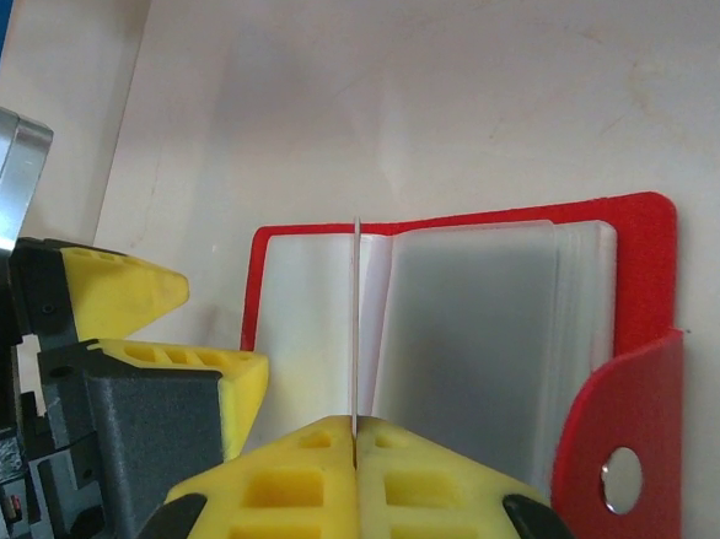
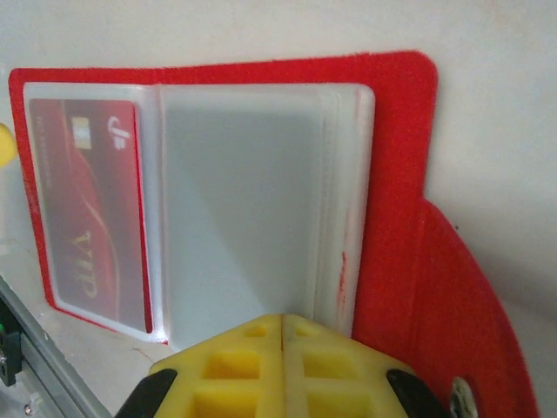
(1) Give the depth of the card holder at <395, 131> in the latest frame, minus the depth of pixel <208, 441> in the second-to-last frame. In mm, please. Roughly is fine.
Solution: -74 millimeters
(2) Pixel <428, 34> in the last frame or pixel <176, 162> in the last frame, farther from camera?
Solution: pixel <176, 162> in the last frame
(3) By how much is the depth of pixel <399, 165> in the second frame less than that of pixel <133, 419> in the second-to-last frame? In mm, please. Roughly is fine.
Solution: 57 millimeters
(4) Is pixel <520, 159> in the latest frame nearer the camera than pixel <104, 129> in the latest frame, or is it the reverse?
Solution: pixel <520, 159> in the latest frame
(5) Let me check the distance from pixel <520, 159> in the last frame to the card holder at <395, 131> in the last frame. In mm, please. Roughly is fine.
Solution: around 24 millimeters
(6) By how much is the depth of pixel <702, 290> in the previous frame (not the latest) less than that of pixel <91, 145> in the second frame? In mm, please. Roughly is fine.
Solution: 22 millimeters
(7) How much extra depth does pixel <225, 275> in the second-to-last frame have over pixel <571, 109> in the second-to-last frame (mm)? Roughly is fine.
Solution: around 144 millimeters
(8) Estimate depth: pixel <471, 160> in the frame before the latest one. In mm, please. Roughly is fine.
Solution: around 151 millimeters
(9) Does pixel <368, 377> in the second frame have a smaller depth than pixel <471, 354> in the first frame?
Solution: yes
